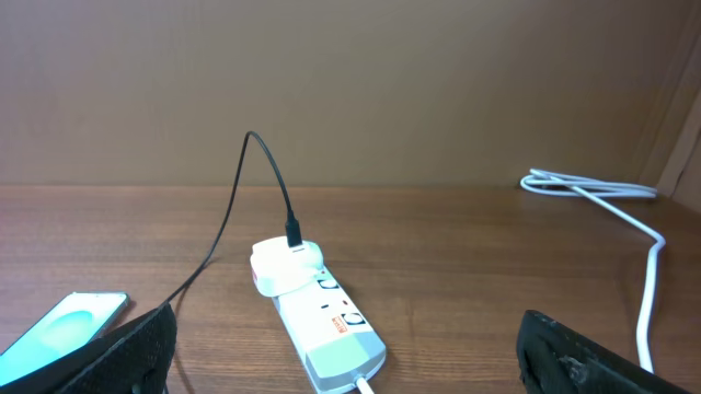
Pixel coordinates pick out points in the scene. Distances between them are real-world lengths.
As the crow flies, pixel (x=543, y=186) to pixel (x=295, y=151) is 0.44 metres.
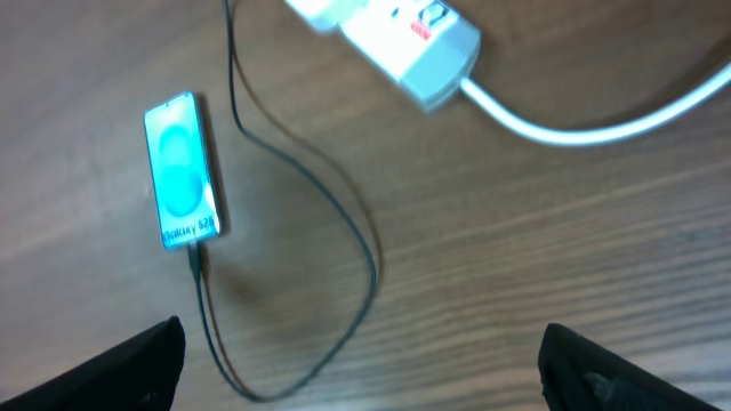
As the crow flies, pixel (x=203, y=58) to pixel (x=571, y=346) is 0.40 metres.
